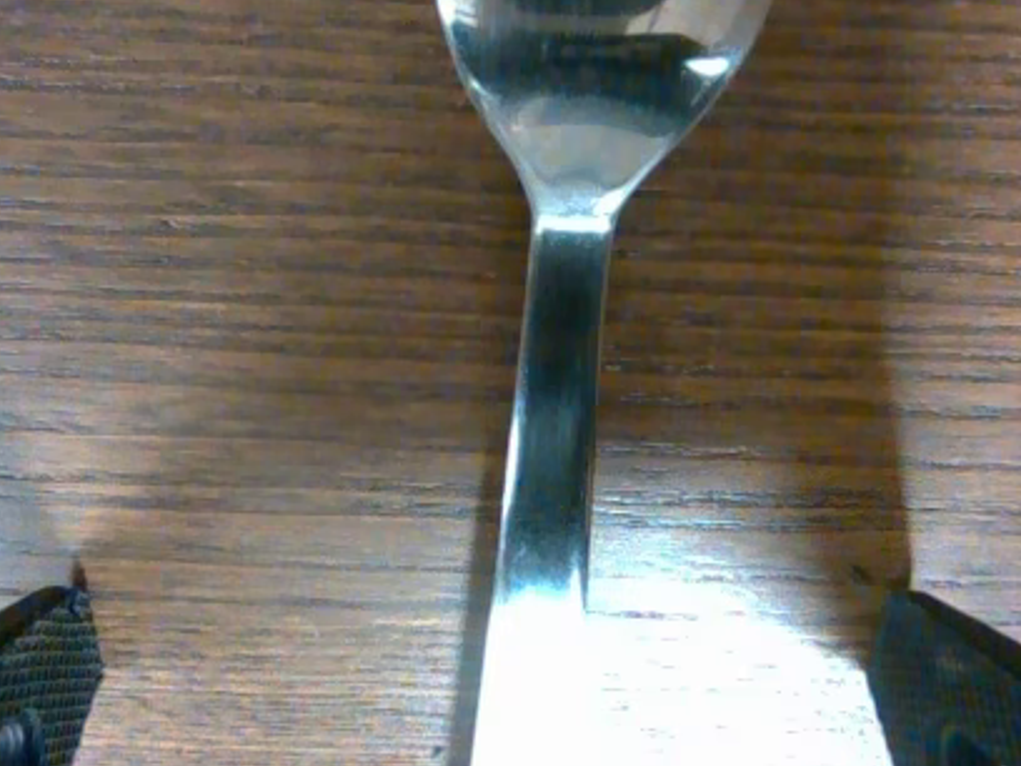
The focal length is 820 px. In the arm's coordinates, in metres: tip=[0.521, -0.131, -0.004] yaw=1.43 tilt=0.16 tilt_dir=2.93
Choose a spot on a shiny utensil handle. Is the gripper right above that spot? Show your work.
Shiny utensil handle: pixel (526, 714)
Going straight down, the gripper lands at: (471, 620)
Offset right in the image ≈ 0.007 m
Offset up in the image ≈ -0.014 m
Image right, in the arm's axes = (cos(yaw), sin(yaw)) = (cos(1.43), sin(1.43)) = (0.140, 0.990)
Image up, in the arm's axes = (-sin(yaw), cos(yaw)) = (-0.990, 0.140)
Move = offset right · image right + offset up · image up = 0.007 · (0.140, 0.990) + (-0.014) · (-0.990, 0.140) = (0.015, 0.005) m
Target = tip + move = (0.521, -0.131) + (0.015, 0.005) = (0.536, -0.126) m
Length of the move = √(0.015² + 0.005²) = 0.016 m
Lined up (within 0.02 m)? 0.016 < 0.02, so yes
